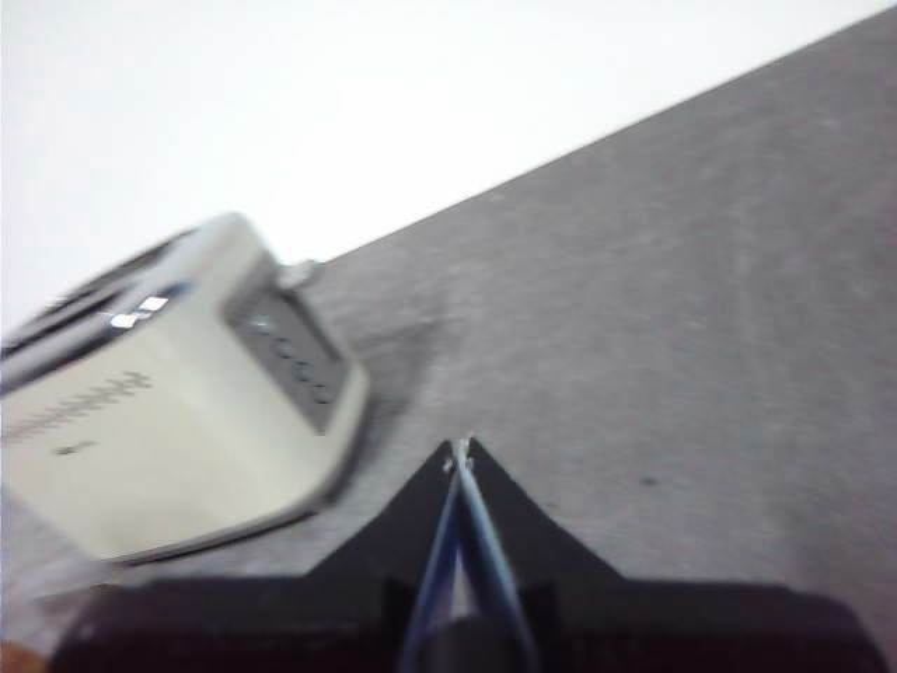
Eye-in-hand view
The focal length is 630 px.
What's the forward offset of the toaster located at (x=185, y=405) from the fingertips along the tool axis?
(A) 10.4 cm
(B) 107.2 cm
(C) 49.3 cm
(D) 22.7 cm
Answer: D
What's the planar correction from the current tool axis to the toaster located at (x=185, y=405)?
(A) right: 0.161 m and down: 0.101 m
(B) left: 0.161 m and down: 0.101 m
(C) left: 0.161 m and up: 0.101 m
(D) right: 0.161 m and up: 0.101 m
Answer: B
